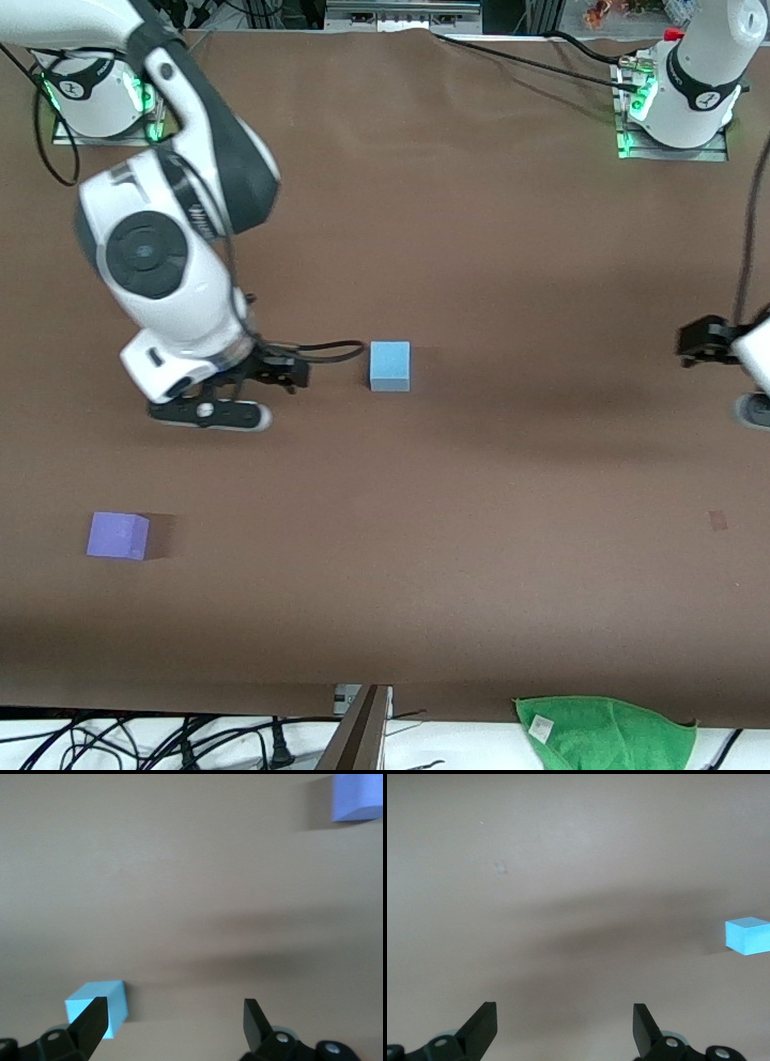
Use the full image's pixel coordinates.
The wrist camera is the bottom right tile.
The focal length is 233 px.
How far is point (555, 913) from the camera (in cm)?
50.0
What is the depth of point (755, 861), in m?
0.485
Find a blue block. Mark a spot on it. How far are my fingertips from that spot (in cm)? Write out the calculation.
Where the fingertips would meet: at (565, 1007), depth ≈ 16.4 cm
Blue block: at (748, 936), depth ≈ 47.8 cm
Forward = object depth - fingertip depth = 47.8 - 16.4 = 31.4 cm
Right of the fingertips ≈ 36.0 cm
Down from the fingertips ≈ -3.0 cm
Distance = sqrt(forward^2 + right^2 + down^2) = sqrt(31.4^2 + 36.0^2 + (-3.0)^2) = 47.9 cm
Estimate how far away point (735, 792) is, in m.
0.450
